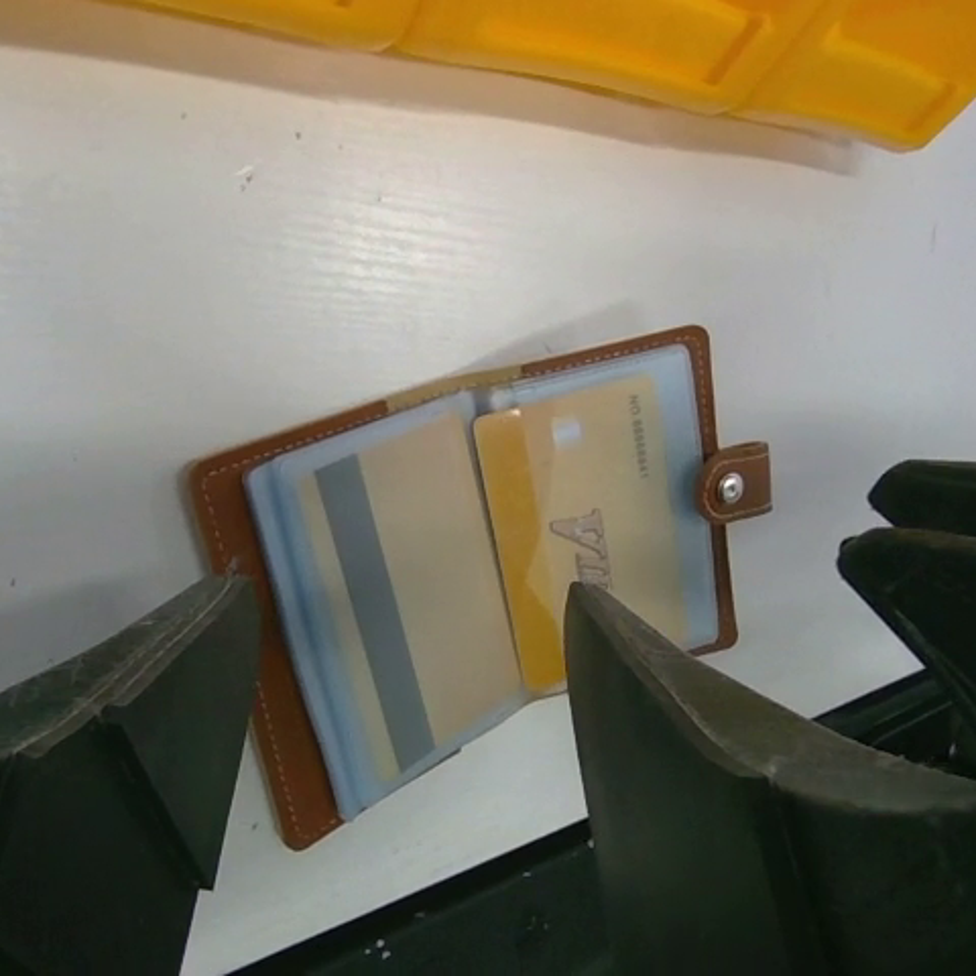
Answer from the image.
You're trying to reach the sleeved rectangular tan card seen at [552, 476]. Move left or right?

right

What's the forward offset of the sleeved rectangular tan card seen at [552, 476] from the fingertips along the tool axis in inches?

3.3 inches

